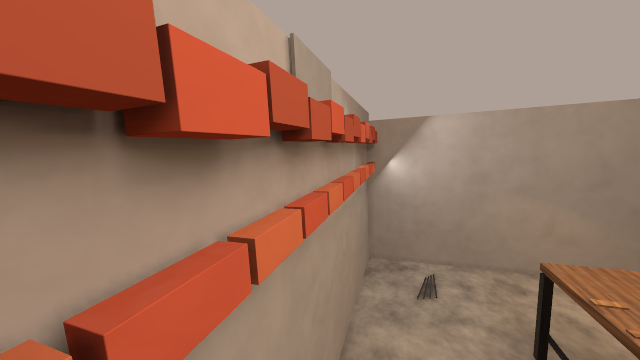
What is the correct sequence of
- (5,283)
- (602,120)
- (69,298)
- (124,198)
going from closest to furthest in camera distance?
(5,283) → (69,298) → (124,198) → (602,120)

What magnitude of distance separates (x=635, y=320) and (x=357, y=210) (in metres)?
1.987

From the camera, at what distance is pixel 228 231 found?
709 mm

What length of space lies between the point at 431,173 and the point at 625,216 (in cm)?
206.3

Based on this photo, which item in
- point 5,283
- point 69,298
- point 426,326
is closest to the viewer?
point 5,283

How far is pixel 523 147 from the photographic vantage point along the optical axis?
2.873 metres

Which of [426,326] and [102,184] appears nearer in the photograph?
[102,184]

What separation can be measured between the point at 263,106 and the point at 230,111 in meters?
0.129

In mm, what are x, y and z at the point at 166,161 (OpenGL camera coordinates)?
(-341, 41, -523)

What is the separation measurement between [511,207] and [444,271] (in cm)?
118.3

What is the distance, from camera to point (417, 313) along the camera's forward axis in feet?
7.966

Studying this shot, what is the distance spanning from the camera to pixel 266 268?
25.98 inches

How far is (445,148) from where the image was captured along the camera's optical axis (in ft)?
10.335

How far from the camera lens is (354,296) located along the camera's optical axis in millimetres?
2586

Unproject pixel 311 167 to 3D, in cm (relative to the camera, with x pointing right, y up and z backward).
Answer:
(-4.9, 7.2, -136.0)

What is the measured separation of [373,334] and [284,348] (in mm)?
1481

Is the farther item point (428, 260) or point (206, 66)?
point (428, 260)

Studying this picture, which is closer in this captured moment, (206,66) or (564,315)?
(206,66)

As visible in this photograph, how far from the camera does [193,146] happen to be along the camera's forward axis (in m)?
0.590

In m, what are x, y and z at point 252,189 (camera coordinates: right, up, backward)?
(-0.236, -0.033, -0.823)

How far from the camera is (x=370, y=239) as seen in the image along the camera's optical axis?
366.4 centimetres

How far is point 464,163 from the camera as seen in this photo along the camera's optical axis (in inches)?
122.13

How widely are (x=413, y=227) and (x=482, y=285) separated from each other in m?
1.022
